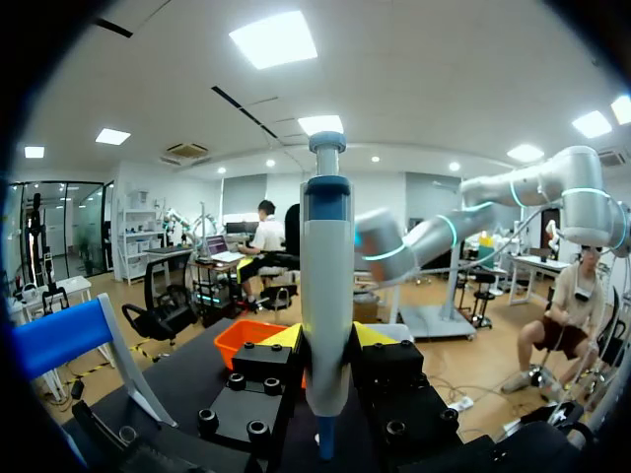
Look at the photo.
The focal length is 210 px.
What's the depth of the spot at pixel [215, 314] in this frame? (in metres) 2.12 m.
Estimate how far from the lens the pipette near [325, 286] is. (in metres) 0.10 m.
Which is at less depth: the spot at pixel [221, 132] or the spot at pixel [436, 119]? The spot at pixel [436, 119].
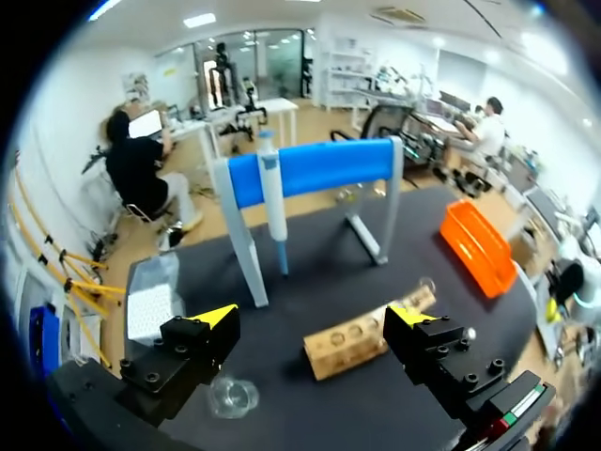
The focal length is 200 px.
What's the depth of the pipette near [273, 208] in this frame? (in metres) 0.25 m.
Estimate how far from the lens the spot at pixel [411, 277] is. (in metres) 0.43 m.
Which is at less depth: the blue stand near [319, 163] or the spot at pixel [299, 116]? The blue stand near [319, 163].
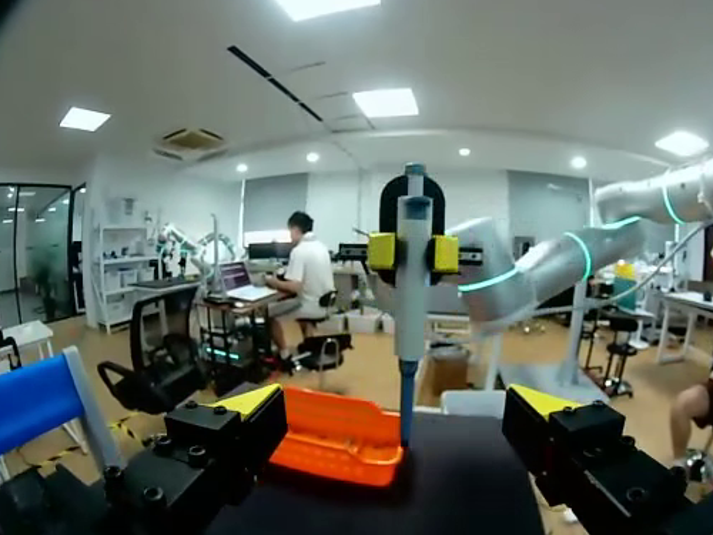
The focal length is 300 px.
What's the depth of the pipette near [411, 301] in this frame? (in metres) 0.20 m.
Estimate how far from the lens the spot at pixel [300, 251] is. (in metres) 2.46 m.
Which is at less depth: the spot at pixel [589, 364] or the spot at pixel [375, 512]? The spot at pixel [375, 512].
